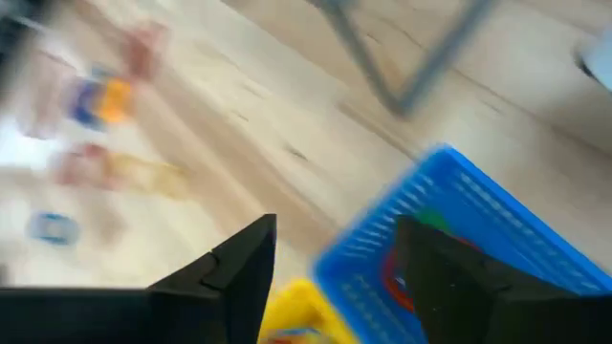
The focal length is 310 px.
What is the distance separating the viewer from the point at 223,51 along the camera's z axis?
32.3cm

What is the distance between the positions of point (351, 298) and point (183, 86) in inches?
11.02

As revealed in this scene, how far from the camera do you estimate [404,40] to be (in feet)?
0.81

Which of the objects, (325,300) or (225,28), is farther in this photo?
(225,28)

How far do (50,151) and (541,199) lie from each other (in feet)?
1.83

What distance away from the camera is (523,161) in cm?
20.2

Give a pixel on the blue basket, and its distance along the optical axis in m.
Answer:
[479, 215], 0.206 m

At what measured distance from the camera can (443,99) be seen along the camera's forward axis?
0.23 metres

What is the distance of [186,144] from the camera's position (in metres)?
0.33

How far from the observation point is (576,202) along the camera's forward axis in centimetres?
18.9

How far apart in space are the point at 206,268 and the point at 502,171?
20.8 cm

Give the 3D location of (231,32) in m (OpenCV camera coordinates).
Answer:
(-0.077, -0.146, 0.322)

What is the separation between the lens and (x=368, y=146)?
0.25 m

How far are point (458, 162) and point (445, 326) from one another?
111 mm

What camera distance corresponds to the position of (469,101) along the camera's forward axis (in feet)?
0.72

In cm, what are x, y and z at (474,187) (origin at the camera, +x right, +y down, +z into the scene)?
(9.6, 0.8, 17.6)

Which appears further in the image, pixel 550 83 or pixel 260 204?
pixel 260 204

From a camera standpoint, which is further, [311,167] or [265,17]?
[265,17]
